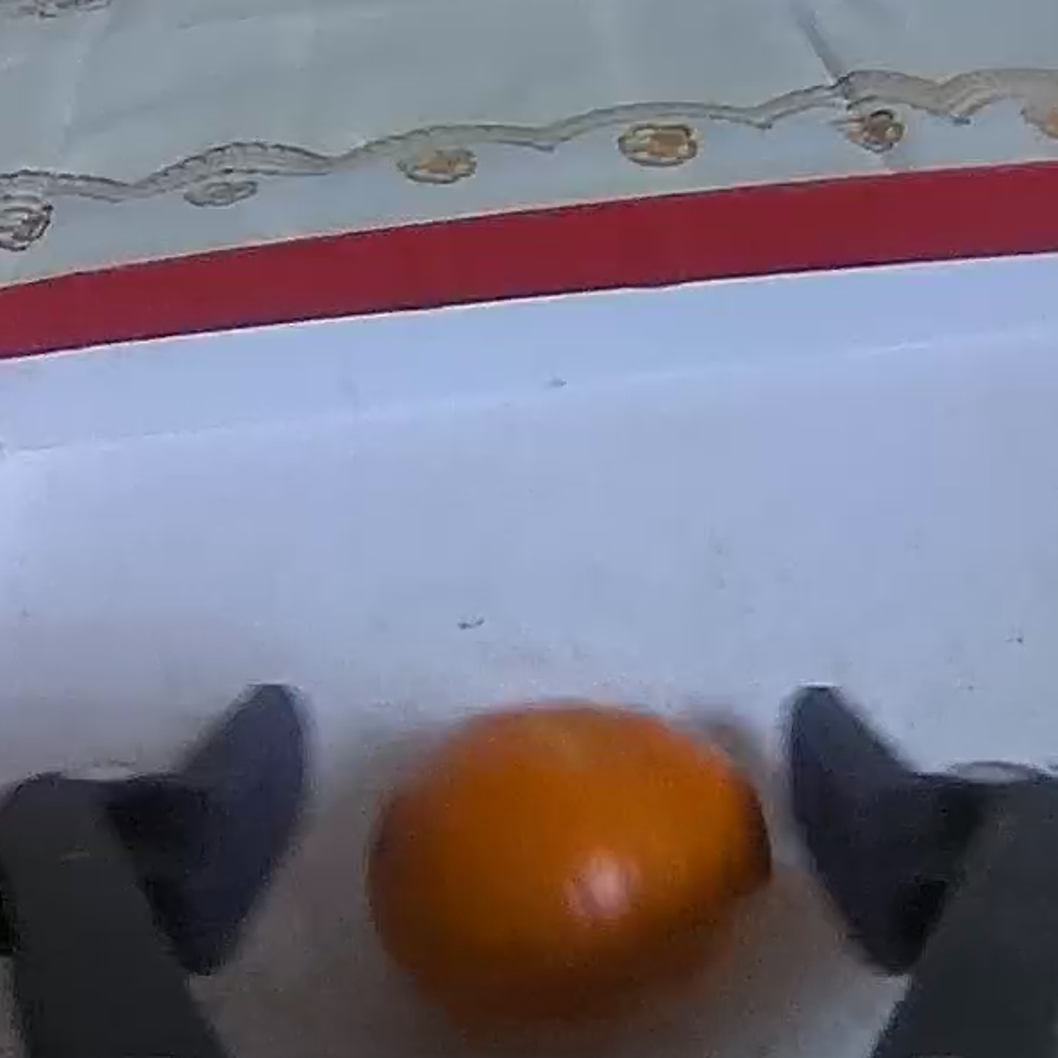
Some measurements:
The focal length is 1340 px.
Input: What width must the gripper clear to close on the orange mandarin (centimeters)? Number only.
Output: 4.3
Input: closer to camera: the red tray or the orange mandarin?
Output: orange mandarin
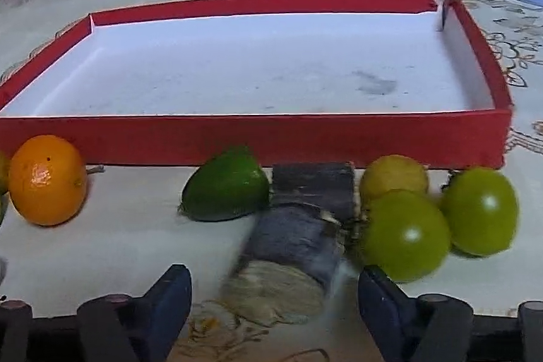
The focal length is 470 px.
Input: What width must the gripper clear to close on the green avocado-like fruit at (226, 184) (centimeters)? Number only.
Output: 2.8
Input: closer to camera: the yellow fruit at (393, 178) or the red tray?
Output: yellow fruit
